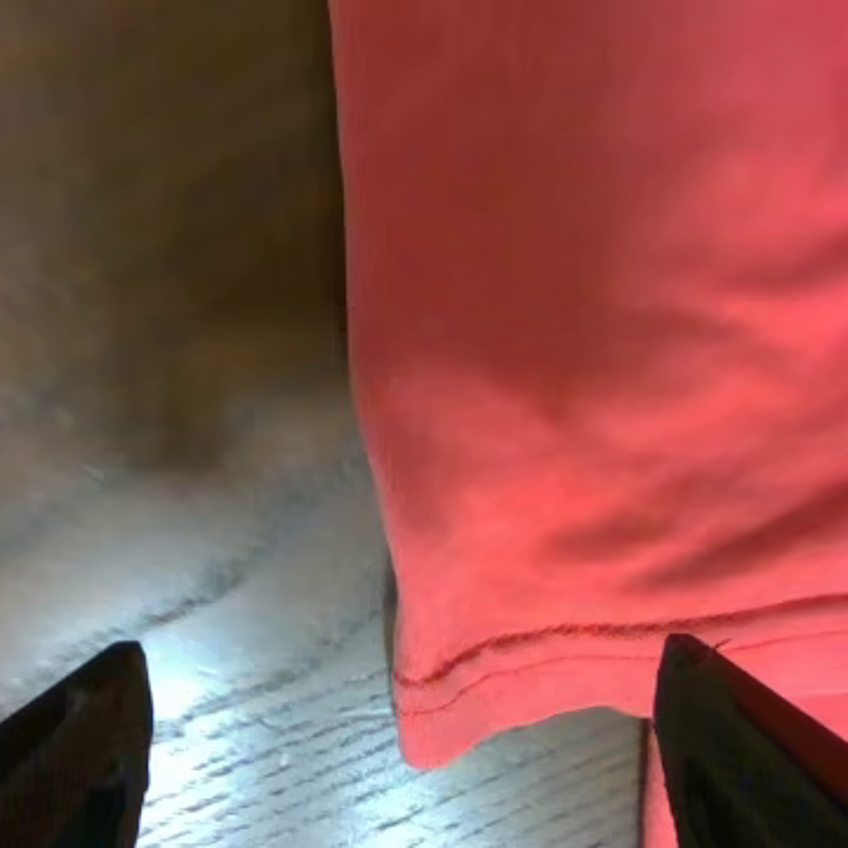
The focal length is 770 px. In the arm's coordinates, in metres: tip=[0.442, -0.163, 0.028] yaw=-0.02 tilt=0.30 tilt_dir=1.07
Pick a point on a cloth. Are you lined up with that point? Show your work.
Cloth: at (752, 260)
Where the gripper would land: (364, 579)
Offset right in the image ~ 0.065 m
Offset up in the image ~ 0.056 m
Image right, in the arm's axes = (cos(yaw), sin(yaw)) = (cos(-0.02), sin(-0.02)) = (1.000, -0.020)
Image up, in the arm's axes = (-sin(yaw), cos(yaw)) = (0.020, 1.000)
Move = offset right * image right + offset up * image up = 0.065 * (1.000, -0.020) + 0.056 * (0.020, 1.000) = (0.066, 0.055) m
Goal = tip + move = (0.442, -0.163) + (0.066, 0.055) = (0.508, -0.108) m
Length of the move = sqrt(0.066**2 + 0.055**2) = 0.086 m
Lined up (within 0.02 m)? 0.086 >= 0.02, so no
